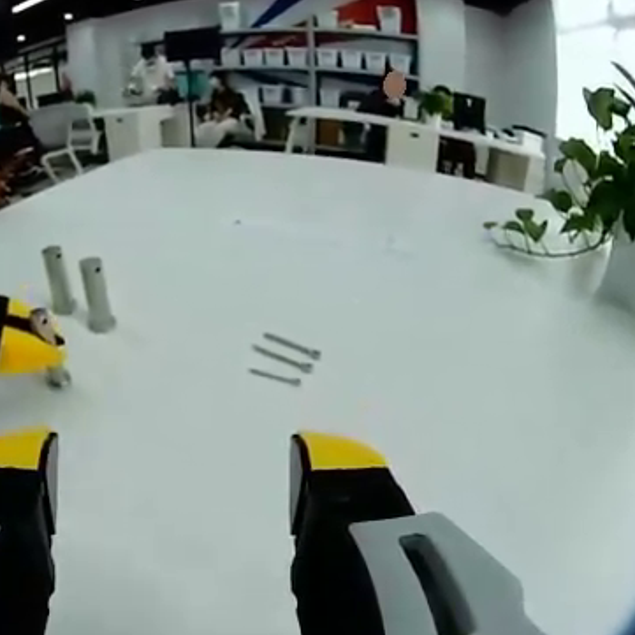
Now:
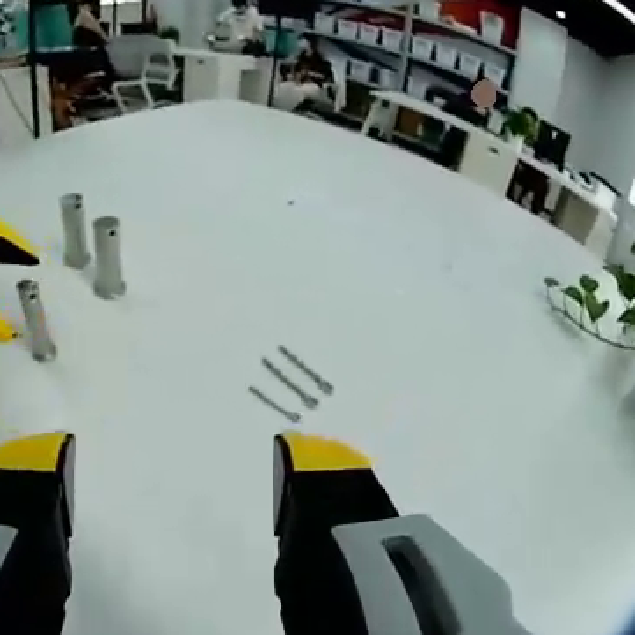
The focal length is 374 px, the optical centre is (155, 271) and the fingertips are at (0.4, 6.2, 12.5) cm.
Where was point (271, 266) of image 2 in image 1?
[237, 275]
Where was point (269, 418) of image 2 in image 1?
[268, 389]
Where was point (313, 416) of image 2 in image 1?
[310, 378]
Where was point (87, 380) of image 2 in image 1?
[103, 398]
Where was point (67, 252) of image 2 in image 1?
[54, 303]
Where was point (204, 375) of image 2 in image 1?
[206, 370]
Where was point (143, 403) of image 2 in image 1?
[159, 404]
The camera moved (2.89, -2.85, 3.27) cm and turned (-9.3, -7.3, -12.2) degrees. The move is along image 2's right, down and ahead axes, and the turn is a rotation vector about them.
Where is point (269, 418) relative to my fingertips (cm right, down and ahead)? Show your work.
Match in image 1: (268, 389)
Lens distortion: noticeable, but triangulation still works here
Corrected for the turn = (268, 389) rotated by (9.3, 7.3, 12.2) degrees = (294, 355)
Disparity in y = 355 - 418 = -63 px
Pixels from centre = 355 - 271 = 84 px
Depth = (focal length * move down - pixels from centre * move ahead) / disparity = (374 * (-2.85) - 84 * 3.27) / (-63) = (-1065.9 - 274.68) / (-63) = -1340.58 / (-63) = 21.3 cm
Right of the camera ≈ 7.1 cm
Down from the camera ≈ 9.2 cm
Offset = (right, down, depth) - fingertips = (7.1, 9.2, 21.3) - (0.4, 6.2, 12.5) = (6.7, 3.0, 8.8) cm
Between the fingers? no
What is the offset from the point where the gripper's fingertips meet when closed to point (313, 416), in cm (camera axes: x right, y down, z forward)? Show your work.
Match in image 1: (310, 378)
Lens distortion: noticeable, but triangulation still works here
Corrected for the turn = (310, 378) rotated by (9.3, 7.3, 12.2) degrees = (340, 355)
Disparity in y = 355 - 416 = -61 px
Pixels from centre = 355 - 271 = 84 px
Depth = (focal length * move down - pixels from centre * move ahead) / disparity = (374 * (-2.85) - 84 * 3.27) / (-61) = (-1065.9 - 274.68) / (-61) = -1340.58 / (-61) = 22.0 cm
Right of the camera ≈ 10.6 cm
Down from the camera ≈ 9.7 cm
Offset = (right, down, depth) - fingertips = (10.6, 9.7, 22.0) - (0.4, 6.2, 12.5) = (10.2, 3.5, 9.5) cm
Between the fingers? no
